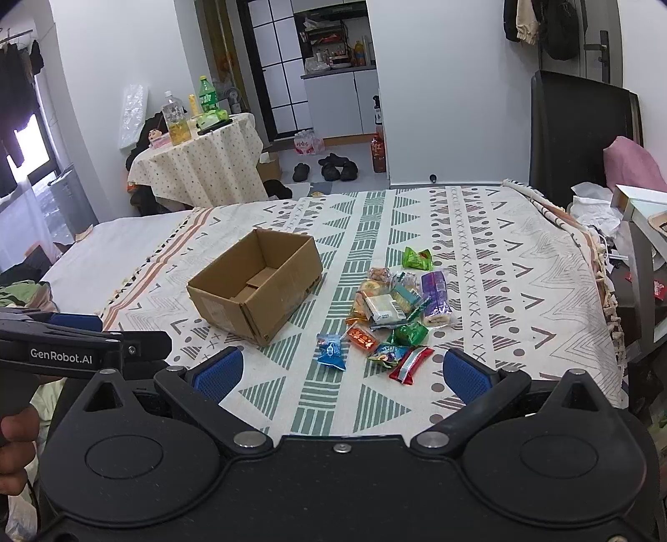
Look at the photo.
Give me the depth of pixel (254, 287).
About 24.1 in.
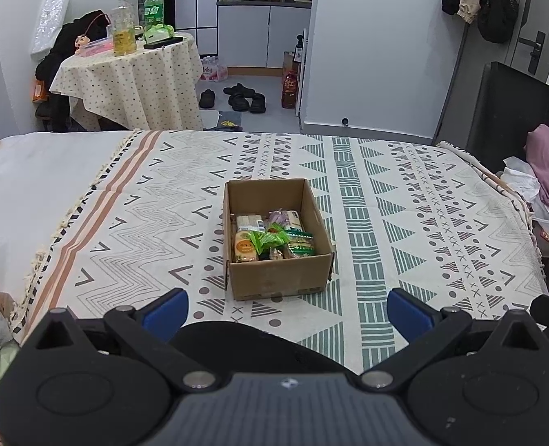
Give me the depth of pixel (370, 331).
About 17.3 in.
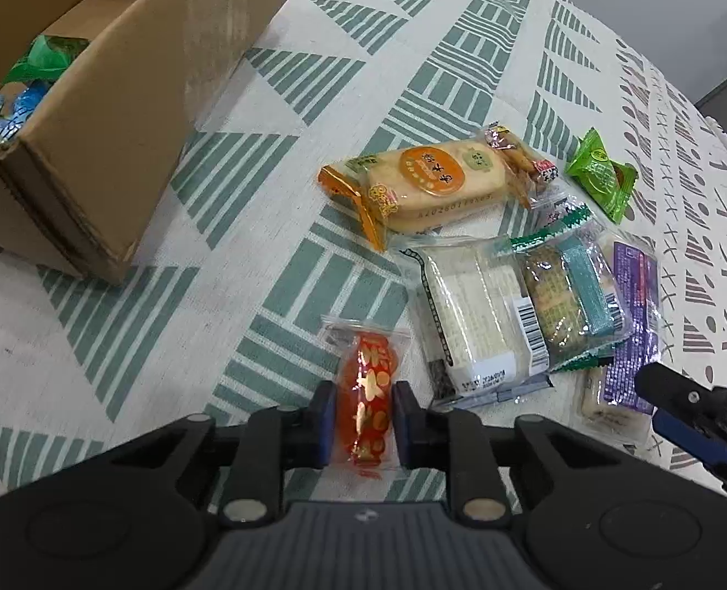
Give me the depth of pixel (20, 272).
About 5.3 in.
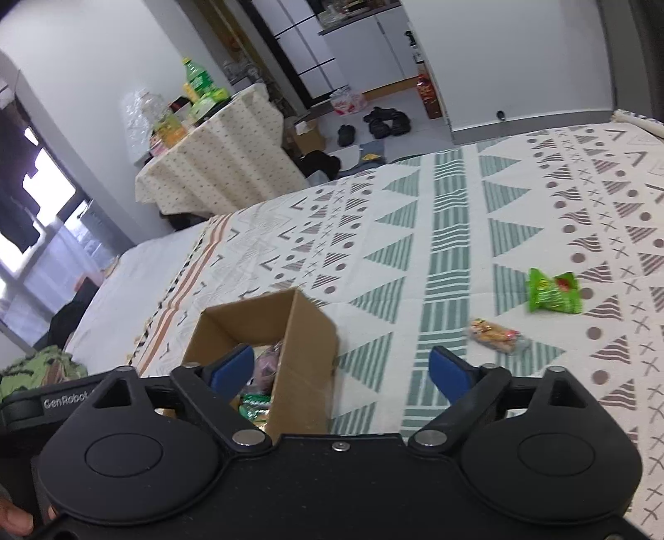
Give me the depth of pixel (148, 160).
About 55.7 in.
